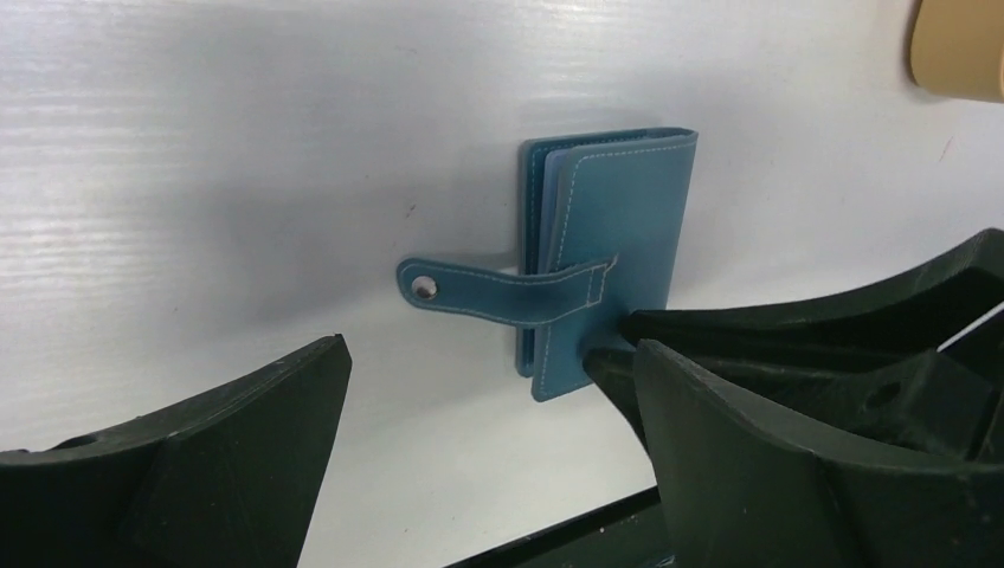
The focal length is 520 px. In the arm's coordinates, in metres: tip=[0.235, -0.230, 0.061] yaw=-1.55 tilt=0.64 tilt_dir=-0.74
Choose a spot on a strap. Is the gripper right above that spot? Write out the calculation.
Strap: pixel (525, 301)
Where the gripper would land: (442, 289)
Offset right in the image: about 0.025 m
Offset up in the image: about -0.003 m
Image right, in the arm's axes = (cos(yaw), sin(yaw)) = (cos(-1.55), sin(-1.55)) = (0.021, -1.000)
Image up, in the arm's axes = (-sin(yaw), cos(yaw)) = (1.000, 0.021)
Move = offset right * image right + offset up * image up = 0.025 * (0.021, -1.000) + (-0.003) * (1.000, 0.021) = (-0.002, -0.025) m
Target = tip + move = (0.235, -0.230) + (-0.002, -0.025) = (0.233, -0.255) m
Distance to move = sqrt((-0.002)^2 + (-0.025)^2) = 0.025 m
Lined up (within 0.02 m)? 0.025 >= 0.02, so no
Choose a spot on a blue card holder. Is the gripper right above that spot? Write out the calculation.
Blue card holder: pixel (604, 182)
Where the gripper would land: (442, 289)
Offset right in the image: about 0.059 m
Offset up in the image: about 0.035 m
Image right, in the arm's axes = (cos(yaw), sin(yaw)) = (cos(-1.55), sin(-1.55)) = (0.021, -1.000)
Image up, in the arm's axes = (-sin(yaw), cos(yaw)) = (1.000, 0.021)
Move = offset right * image right + offset up * image up = 0.059 * (0.021, -1.000) + 0.035 * (1.000, 0.021) = (0.036, -0.058) m
Target = tip + move = (0.235, -0.230) + (0.036, -0.058) = (0.271, -0.288) m
Distance to move = sqrt(0.036^2 + (-0.058)^2) = 0.068 m
Lined up (within 0.02 m)? 0.068 >= 0.02, so no
